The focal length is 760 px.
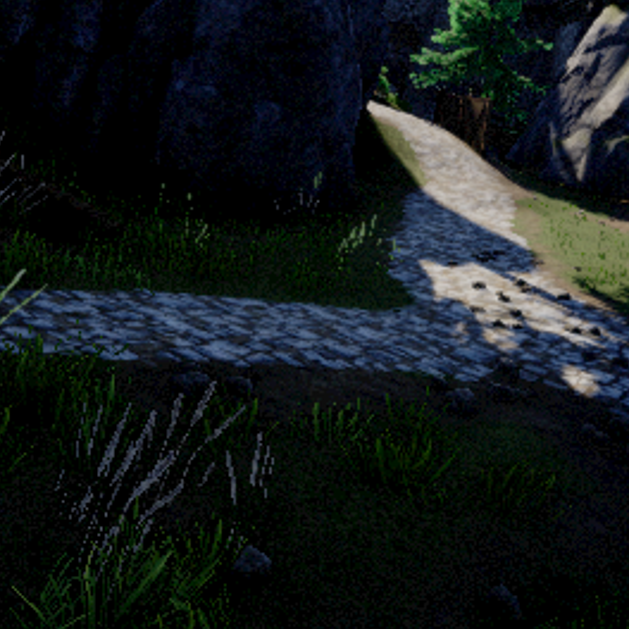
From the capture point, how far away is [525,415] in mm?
8219

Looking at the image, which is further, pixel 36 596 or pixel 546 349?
pixel 546 349

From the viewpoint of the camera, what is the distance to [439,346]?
33.3 feet

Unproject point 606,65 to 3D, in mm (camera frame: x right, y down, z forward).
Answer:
(11751, -10006, 29398)

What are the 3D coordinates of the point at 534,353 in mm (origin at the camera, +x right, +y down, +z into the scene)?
(3069, 526, 10493)

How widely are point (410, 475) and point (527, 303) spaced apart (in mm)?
7708

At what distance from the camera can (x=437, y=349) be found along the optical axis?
10.0 m

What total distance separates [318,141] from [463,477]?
1377 cm

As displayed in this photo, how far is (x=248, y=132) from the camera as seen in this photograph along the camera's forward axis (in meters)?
17.8

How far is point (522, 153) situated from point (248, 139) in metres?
20.0

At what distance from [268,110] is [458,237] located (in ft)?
17.7

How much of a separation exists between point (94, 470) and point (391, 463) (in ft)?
7.18

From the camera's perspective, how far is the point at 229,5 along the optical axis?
16605mm

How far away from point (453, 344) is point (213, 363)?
14.0 ft

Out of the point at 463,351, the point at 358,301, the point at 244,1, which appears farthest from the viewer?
the point at 244,1

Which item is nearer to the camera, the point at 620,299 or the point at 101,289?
the point at 101,289

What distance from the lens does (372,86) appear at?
85.9ft

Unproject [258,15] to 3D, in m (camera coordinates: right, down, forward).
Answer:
(-1.24, -6.76, 16.79)

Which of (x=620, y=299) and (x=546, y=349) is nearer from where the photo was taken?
(x=546, y=349)

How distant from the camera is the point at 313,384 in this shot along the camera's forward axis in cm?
749

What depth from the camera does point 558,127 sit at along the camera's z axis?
30.4 metres

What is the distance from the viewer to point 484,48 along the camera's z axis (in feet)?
104

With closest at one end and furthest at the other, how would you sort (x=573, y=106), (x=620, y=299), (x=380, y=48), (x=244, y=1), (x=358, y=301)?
(x=358, y=301)
(x=620, y=299)
(x=244, y=1)
(x=380, y=48)
(x=573, y=106)
